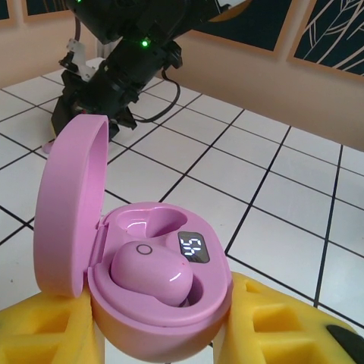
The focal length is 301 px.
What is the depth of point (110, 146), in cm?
46.6
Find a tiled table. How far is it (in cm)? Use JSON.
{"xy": [281, 190], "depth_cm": 43.8}
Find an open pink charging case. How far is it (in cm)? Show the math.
Pixel: (145, 315)
Endpoints: (44, 172), (208, 344)
Size in pixels = √((208 − 44)² + (344 − 172)²) = 238 px
Real size ≈ 5.5 cm
Distance from the camera = focal length × real size / size in pixels = 301 × 5.5 / 238 = 7.0 cm
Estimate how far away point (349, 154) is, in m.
0.548
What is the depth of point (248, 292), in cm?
7.5
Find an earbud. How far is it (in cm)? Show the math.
Pixel: (149, 271)
Endpoints: (113, 256), (191, 285)
Size in pixels = √((191 − 113)² + (285 − 256)²) = 83 px
Real size ≈ 2.1 cm
Distance from the camera = focal length × real size / size in pixels = 301 × 2.1 / 83 = 7.6 cm
